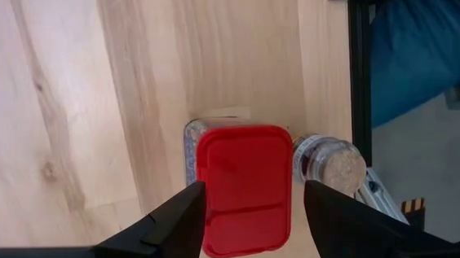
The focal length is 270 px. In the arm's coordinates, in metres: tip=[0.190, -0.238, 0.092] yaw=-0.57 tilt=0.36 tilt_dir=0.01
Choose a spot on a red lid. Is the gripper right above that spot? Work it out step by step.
Red lid: pixel (244, 153)
Going straight down, the gripper lands at: (239, 185)
Error right in the image: about 0.002 m
Error up in the image: about 0.015 m
Image right, in the arm's axes = (cos(yaw), sin(yaw)) = (cos(-0.57), sin(-0.57)) = (0.842, -0.540)
Image up, in the arm's axes = (-sin(yaw), cos(yaw)) = (0.540, 0.842)
Move = error right * image right + error up * image up = 0.002 * (0.842, -0.540) + 0.015 * (0.540, 0.842) = (0.010, 0.012) m
Goal = tip + move = (0.190, -0.238) + (0.010, 0.012) = (0.200, -0.226) m
Distance to move = sqrt(0.010^2 + 0.012^2) = 0.016 m
Lined up (within 0.02 m)? 0.016 < 0.02, so yes
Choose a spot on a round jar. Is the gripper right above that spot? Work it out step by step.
Round jar: pixel (327, 159)
Going straight down, the gripper lands at: (239, 185)
Error right in the image: about 0.066 m
Error up in the image: about 0.005 m
Image right, in the arm's axes = (cos(yaw), sin(yaw)) = (cos(-0.57), sin(-0.57)) = (0.842, -0.540)
Image up, in the arm's axes = (-sin(yaw), cos(yaw)) = (0.540, 0.842)
Move = error right * image right + error up * image up = 0.066 * (0.842, -0.540) + 0.005 * (0.540, 0.842) = (0.058, -0.031) m
Goal = tip + move = (0.190, -0.238) + (0.058, -0.031) = (0.248, -0.269) m
Distance to move = sqrt(0.058^2 + (-0.031)^2) = 0.066 m
Lined up (within 0.02 m)? 0.066 >= 0.02, so no
